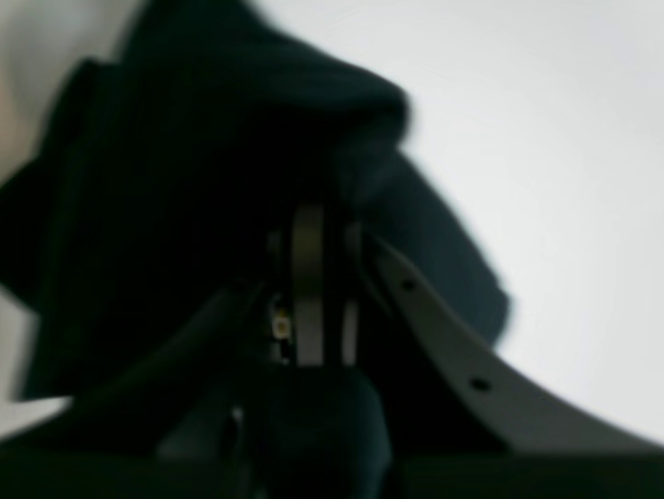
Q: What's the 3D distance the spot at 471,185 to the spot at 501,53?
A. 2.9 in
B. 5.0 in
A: A
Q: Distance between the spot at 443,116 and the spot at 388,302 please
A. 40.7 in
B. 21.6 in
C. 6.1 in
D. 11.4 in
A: C
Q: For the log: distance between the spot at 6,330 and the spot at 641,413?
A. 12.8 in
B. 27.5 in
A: A
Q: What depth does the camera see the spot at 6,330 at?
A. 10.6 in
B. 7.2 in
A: B
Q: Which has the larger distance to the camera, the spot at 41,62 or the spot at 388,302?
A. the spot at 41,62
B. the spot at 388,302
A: A
